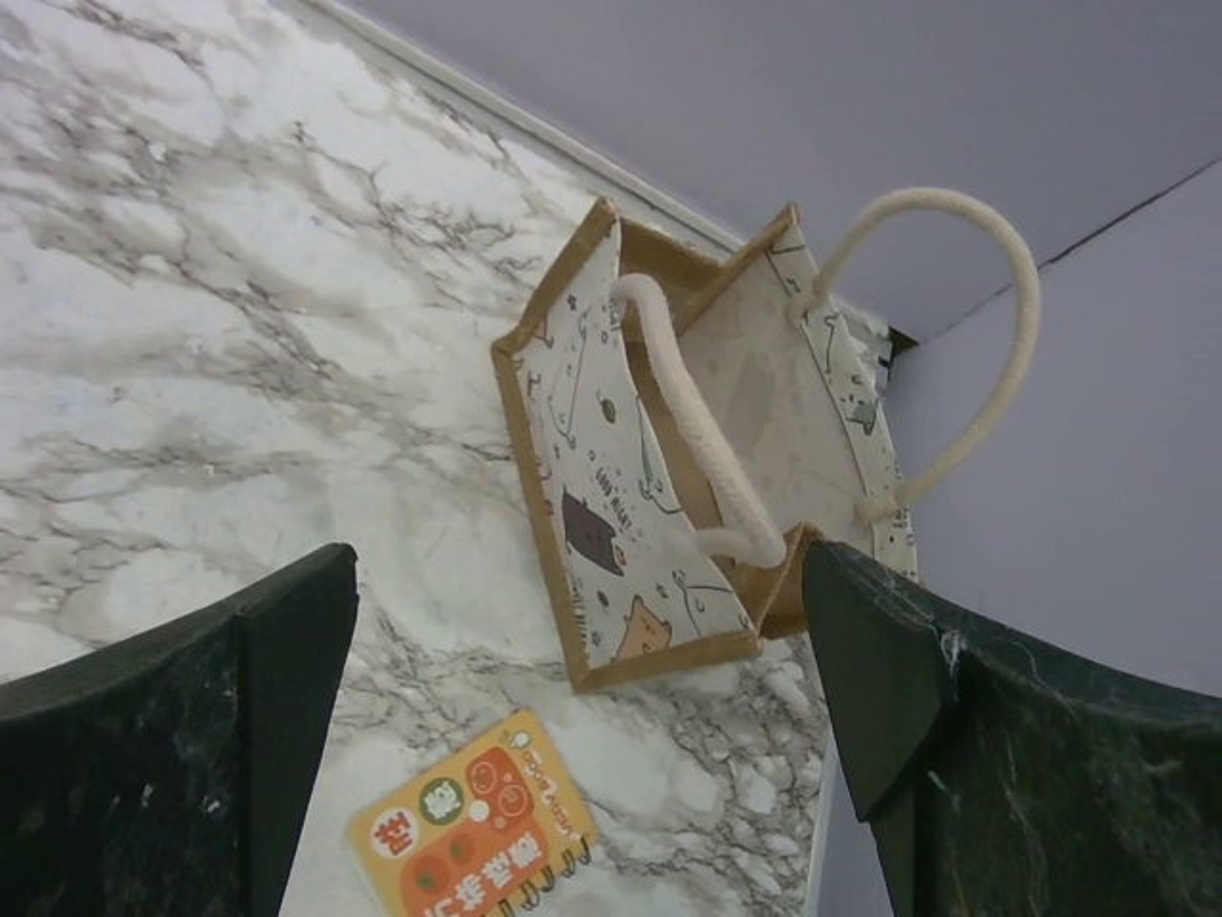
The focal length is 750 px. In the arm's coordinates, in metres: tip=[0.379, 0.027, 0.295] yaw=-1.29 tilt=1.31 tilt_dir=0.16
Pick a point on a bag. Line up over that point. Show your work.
Bag: at (697, 425)
Spot straight below the gripper: (370, 692)
Offset right in the image ~ 0.055 m
Offset up in the image ~ 0.056 m
Image right, in the arm's axes = (cos(yaw), sin(yaw)) = (cos(-1.29), sin(-1.29)) = (0.277, -0.961)
Image up, in the arm's axes = (-sin(yaw), cos(yaw)) = (0.961, 0.277)
Move = offset right * image right + offset up * image up = 0.055 * (0.277, -0.961) + 0.056 * (0.961, 0.277) = (0.069, -0.037) m
Target = tip + move = (0.379, 0.027) + (0.069, -0.037) = (0.448, -0.010) m
Distance to move = sqrt(0.069**2 + (-0.037)**2) = 0.078 m
Already lined up (within 0.02 m)? 0.078 >= 0.02, so no
